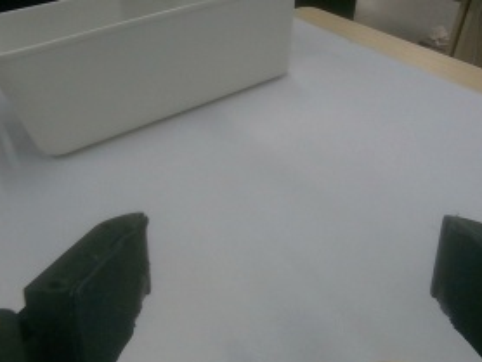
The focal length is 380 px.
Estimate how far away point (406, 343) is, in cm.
19.7
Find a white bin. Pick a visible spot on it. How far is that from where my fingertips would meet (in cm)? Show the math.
Where the fingertips would meet: pixel (285, 229), depth ≈ 11.2 cm
White bin: pixel (101, 64), depth ≈ 29.2 cm
Forward = object depth − fingertip depth = 29.2 − 11.2 = 18.0 cm
Right of the fingertips ≈ -12.9 cm
Down from the fingertips ≈ -11.8 cm
Straight-line distance = √(forward² + right² + down²) = √(18.0² + (-12.9)² + (-11.8)²) = 25.1 cm
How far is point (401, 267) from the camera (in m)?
0.230
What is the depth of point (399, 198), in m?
0.272
